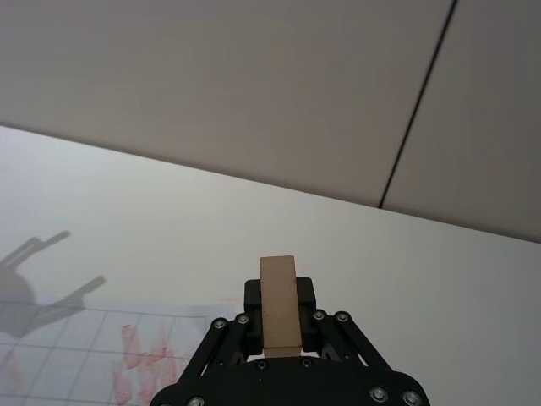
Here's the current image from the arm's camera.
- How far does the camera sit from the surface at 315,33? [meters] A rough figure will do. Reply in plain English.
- From the lens, the surface at 315,33 is about 0.32 meters away.
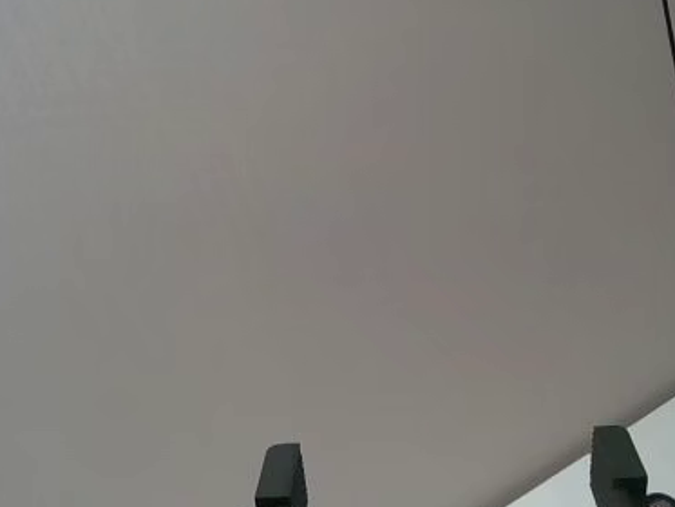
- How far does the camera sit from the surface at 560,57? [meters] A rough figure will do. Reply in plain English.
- From the lens, the surface at 560,57 is about 0.41 meters away.
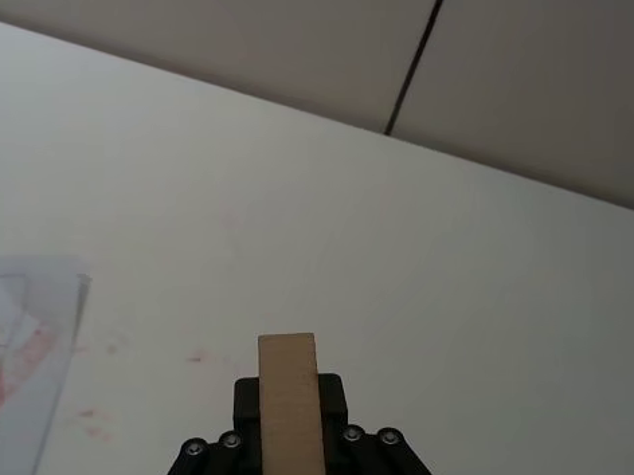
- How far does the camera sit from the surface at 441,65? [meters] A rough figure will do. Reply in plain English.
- From the lens, the surface at 441,65 is about 0.35 meters away.
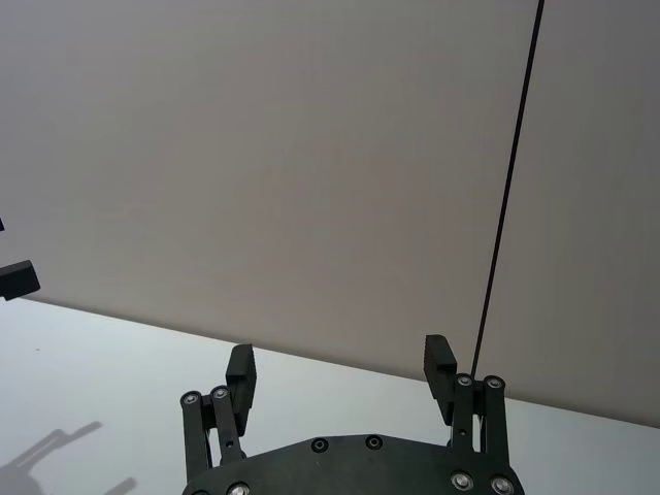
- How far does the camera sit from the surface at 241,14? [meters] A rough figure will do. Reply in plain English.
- From the lens, the surface at 241,14 is about 0.37 meters away.
